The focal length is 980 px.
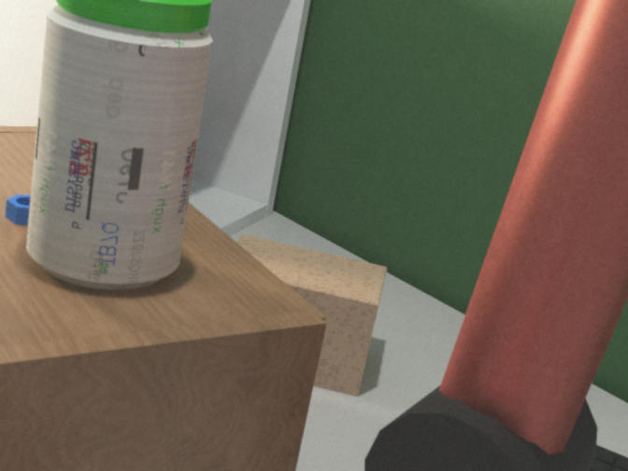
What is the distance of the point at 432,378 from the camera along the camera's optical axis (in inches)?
31.68

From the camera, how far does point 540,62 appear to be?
855 millimetres

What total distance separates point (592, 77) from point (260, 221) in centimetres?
69.4

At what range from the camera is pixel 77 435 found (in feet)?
1.404

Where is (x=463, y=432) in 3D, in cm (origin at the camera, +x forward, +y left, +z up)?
(44.8, -6.8, -9.0)

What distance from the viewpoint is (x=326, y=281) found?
2.454 feet

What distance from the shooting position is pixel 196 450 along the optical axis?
469mm

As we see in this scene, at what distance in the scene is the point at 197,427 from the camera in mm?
463

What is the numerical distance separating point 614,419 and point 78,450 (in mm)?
507

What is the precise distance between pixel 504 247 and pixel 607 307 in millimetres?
53

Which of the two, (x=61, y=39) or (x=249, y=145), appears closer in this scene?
(x=61, y=39)

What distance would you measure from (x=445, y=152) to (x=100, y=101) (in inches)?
21.80

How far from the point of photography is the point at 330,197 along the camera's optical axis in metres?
1.058

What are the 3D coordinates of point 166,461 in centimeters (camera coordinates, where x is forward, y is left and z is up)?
(46.1, 6.9, -10.5)

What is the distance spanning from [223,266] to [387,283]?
46.6cm

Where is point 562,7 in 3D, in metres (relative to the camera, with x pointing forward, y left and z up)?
(0.834, -0.212, 0.195)

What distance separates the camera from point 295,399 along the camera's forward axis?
1.611ft

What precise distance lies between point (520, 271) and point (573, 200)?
41 mm

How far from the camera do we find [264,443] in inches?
19.36
